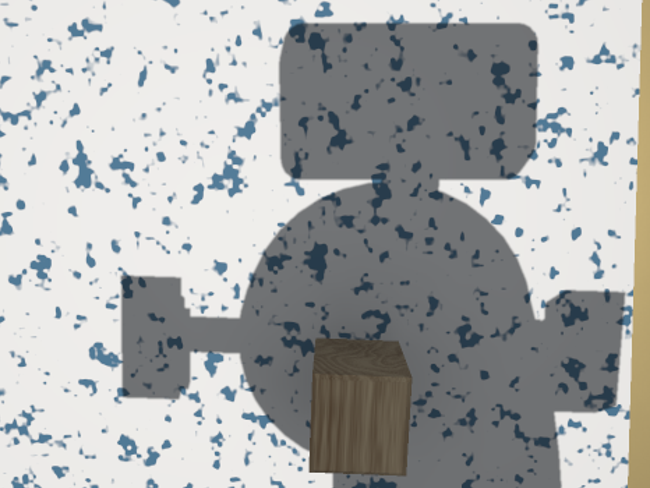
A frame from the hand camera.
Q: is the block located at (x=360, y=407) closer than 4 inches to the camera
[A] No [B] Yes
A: [A] No
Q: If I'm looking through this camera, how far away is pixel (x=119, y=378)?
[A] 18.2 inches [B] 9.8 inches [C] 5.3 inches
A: [B] 9.8 inches
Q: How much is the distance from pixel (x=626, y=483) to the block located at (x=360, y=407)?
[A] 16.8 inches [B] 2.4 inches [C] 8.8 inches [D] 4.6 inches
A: [D] 4.6 inches
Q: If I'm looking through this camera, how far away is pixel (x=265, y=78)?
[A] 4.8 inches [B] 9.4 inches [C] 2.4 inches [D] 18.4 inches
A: [B] 9.4 inches
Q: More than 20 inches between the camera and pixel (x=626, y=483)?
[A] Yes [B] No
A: [B] No
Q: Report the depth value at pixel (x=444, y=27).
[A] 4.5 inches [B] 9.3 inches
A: [B] 9.3 inches
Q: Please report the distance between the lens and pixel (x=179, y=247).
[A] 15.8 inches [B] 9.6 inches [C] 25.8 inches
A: [B] 9.6 inches
